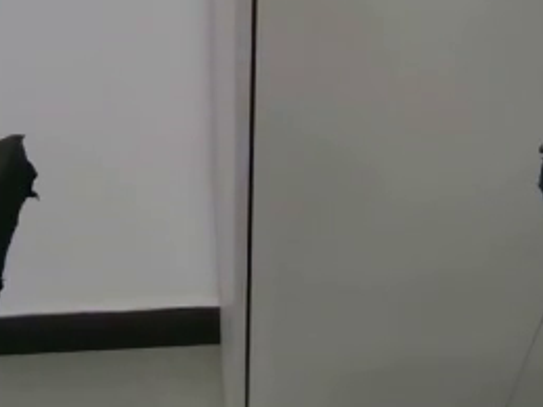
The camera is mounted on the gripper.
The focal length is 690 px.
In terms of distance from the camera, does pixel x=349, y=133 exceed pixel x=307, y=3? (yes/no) Yes.
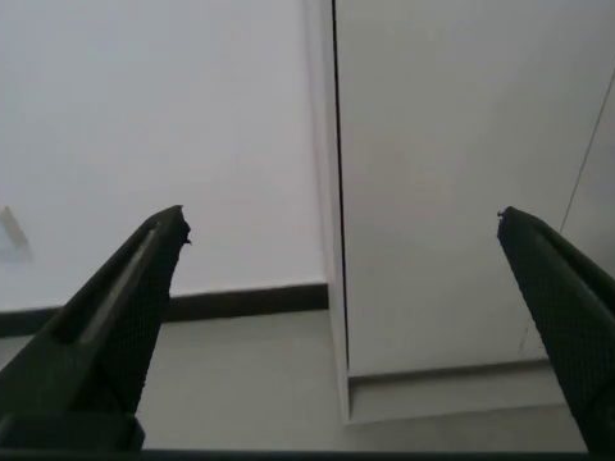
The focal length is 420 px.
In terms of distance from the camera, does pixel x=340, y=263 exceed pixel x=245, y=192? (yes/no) No.
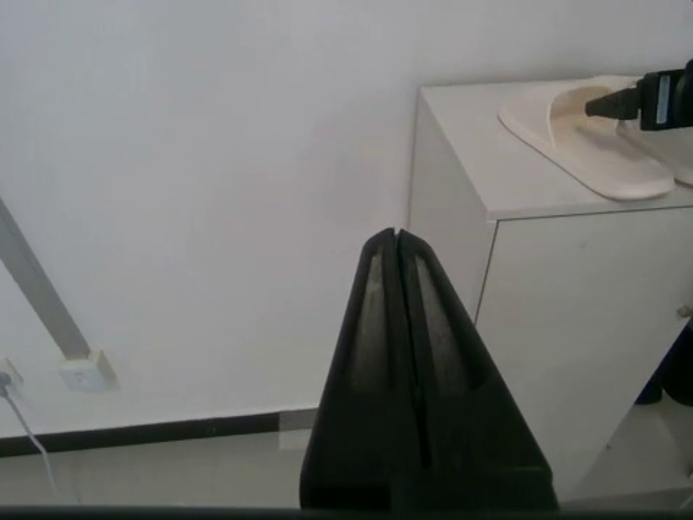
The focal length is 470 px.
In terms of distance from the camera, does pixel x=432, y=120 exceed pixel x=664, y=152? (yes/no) Yes.
